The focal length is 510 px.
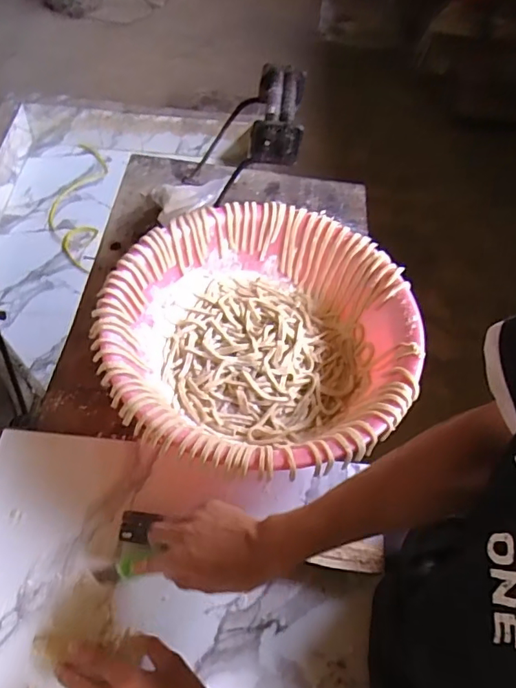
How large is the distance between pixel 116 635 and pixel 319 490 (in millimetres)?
283

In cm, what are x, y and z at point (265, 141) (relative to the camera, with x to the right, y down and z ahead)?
(1.0, -28.0, 70.9)

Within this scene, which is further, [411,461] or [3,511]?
[3,511]

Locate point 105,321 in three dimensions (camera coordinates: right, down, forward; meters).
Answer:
(-0.192, -0.028, 0.645)

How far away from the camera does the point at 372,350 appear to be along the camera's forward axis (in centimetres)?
75.0

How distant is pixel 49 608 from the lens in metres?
0.56

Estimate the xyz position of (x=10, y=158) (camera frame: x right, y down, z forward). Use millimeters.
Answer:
(-1010, -755, 2088)

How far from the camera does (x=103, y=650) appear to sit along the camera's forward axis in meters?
0.54

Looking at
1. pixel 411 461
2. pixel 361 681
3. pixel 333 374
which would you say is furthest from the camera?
pixel 333 374

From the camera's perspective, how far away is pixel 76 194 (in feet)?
7.12

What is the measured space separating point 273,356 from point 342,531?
12.59 inches

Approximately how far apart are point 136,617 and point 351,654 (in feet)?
0.78

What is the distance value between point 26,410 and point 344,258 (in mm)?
929

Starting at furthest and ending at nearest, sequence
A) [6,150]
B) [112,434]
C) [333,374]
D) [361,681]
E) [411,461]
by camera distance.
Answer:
[6,150], [333,374], [112,434], [361,681], [411,461]

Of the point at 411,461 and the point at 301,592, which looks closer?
the point at 411,461

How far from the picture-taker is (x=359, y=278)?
0.78 metres

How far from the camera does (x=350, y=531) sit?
47.0 cm

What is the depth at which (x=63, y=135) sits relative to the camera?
2280mm

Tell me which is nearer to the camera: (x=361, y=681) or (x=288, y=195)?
(x=361, y=681)

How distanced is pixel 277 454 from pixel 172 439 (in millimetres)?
118

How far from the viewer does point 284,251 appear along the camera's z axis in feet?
2.70

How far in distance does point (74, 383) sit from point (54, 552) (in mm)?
233

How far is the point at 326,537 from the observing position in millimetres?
474
